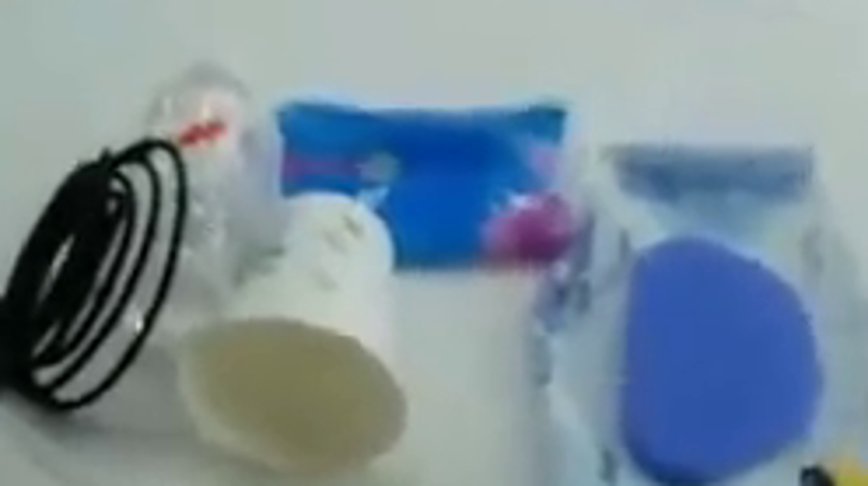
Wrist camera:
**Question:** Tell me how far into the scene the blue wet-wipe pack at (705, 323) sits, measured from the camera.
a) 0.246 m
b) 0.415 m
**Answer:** a

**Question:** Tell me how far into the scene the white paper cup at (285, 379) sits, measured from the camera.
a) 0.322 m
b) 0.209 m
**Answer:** b

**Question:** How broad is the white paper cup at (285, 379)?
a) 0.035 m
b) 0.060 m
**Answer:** b

